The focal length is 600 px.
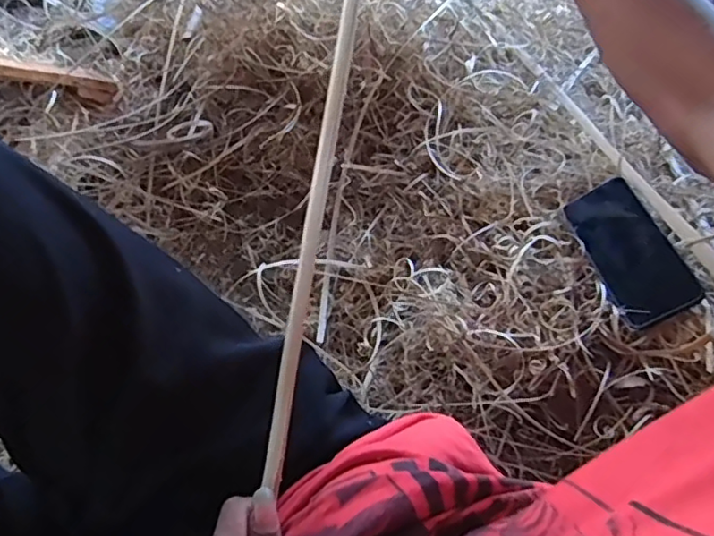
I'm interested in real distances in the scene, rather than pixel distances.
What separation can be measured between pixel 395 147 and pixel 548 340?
350 millimetres

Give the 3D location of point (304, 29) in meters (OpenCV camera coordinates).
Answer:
(-0.070, -0.317, 0.800)

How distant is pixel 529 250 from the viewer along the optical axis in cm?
69.2

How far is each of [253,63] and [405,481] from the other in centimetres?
63.9

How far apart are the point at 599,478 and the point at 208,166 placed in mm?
704

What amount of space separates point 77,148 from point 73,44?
28.7 cm

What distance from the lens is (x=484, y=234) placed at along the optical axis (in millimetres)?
748

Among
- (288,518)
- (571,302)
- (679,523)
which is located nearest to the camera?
(679,523)

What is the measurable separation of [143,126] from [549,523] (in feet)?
2.466

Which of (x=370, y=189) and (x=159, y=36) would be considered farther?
(x=159, y=36)

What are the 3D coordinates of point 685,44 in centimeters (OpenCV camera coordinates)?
(22.7, -15.5, 41.7)

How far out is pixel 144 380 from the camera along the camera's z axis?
1.139ft

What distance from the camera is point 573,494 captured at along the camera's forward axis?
0.335m

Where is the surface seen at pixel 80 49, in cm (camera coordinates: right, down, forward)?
(-45.1, -35.6, 97.5)

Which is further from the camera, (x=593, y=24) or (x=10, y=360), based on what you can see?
(x=593, y=24)

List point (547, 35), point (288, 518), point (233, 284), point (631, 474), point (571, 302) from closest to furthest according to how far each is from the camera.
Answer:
point (631, 474) < point (288, 518) < point (571, 302) < point (233, 284) < point (547, 35)

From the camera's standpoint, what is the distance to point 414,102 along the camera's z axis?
823 millimetres

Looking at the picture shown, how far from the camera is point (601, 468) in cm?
33.8

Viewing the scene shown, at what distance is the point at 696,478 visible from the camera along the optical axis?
0.884 feet

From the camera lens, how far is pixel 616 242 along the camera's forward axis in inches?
26.76

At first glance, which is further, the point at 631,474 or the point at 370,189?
the point at 370,189

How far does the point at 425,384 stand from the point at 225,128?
0.488m

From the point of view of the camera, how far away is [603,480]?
13.03 inches
